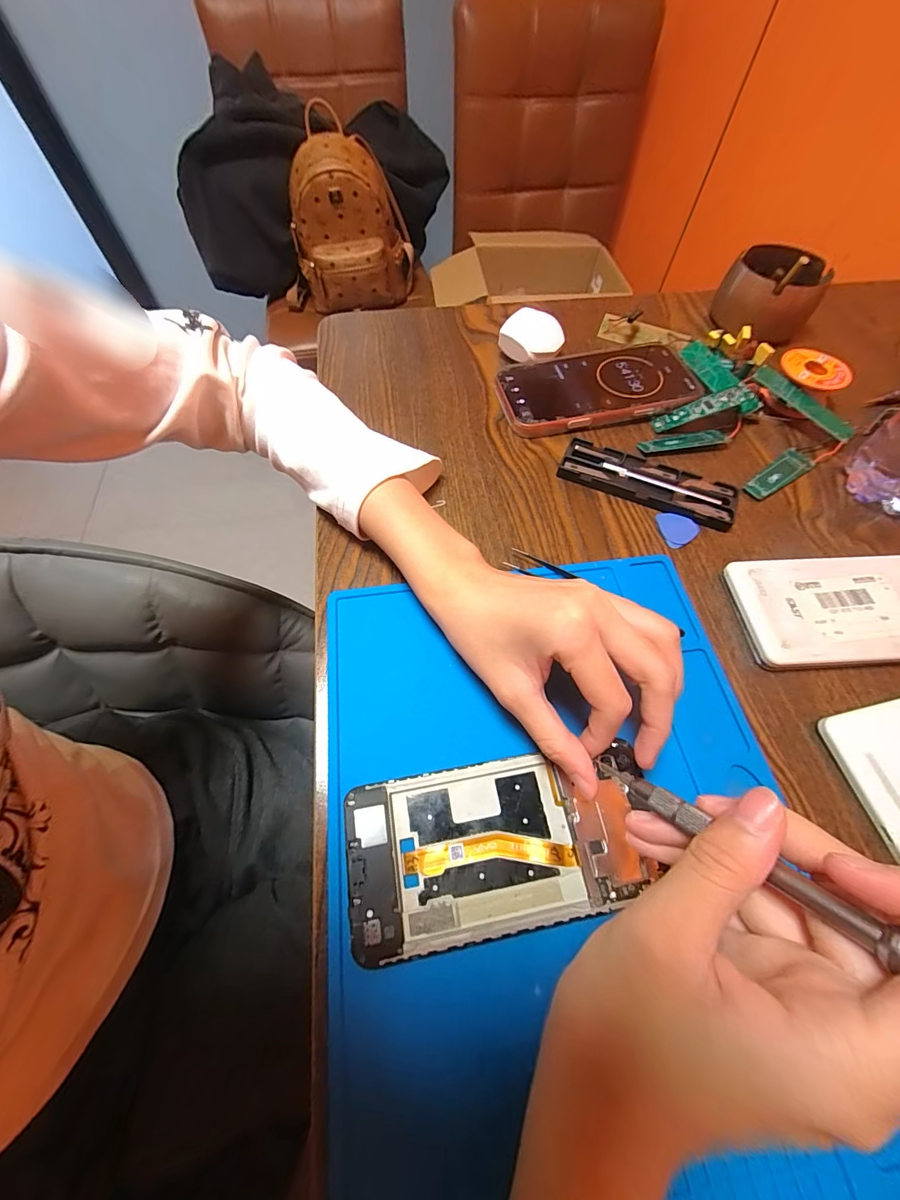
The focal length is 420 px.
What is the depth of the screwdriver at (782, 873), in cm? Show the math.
Edge pixels: (599, 760), (899, 955)
Physical size across the view ≈ 12.4 cm
Size in pixels = √((899 - 599)² + (955 - 760)²) = 358 px
Distance = focal length × physical size / size in pixels = 420 × 12.4 / 358 = 14.5 cm
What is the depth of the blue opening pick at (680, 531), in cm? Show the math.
Edge pixels: (657, 529), (700, 529)
Physical size across the view ≈ 3.1 cm
Size in pixels = 700 - 657 = 43 px
Distance = focal length × physical size / size in pixels = 420 × 3.1 / 43 = 30.3 cm
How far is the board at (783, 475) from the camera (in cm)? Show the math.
Edge pixels: (747, 496), (808, 454)
Physical size across the view ≈ 5.7 cm
Size in pixels = √((808 - 747)² + (496 - 454)²) = 74 px
Distance = focal length × physical size / size in pixels = 420 × 5.7 / 74 = 32.4 cm
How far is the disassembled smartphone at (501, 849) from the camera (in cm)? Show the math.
Edge pixels: (350, 941), (659, 870)
Physical size across the view ≈ 15.0 cm
Size in pixels = √((659 - 350)² + (941 - 870)²) = 317 px
Distance = focal length × physical size / size in pixels = 420 × 15.0 / 317 = 19.9 cm
